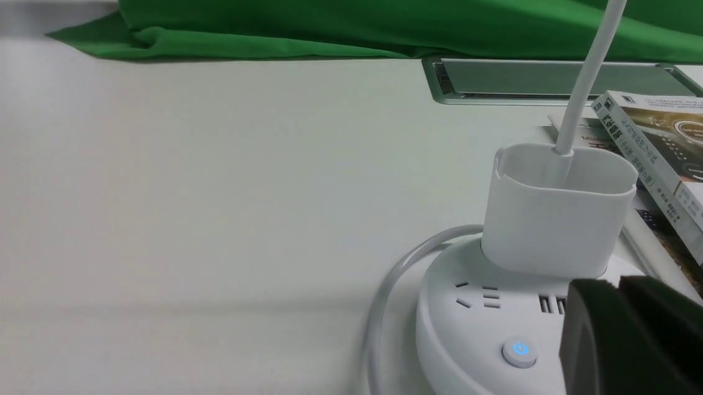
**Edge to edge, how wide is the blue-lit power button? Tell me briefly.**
Probably around 0.6 inches.

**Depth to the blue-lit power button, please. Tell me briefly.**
The blue-lit power button sits about 10.0 inches away.

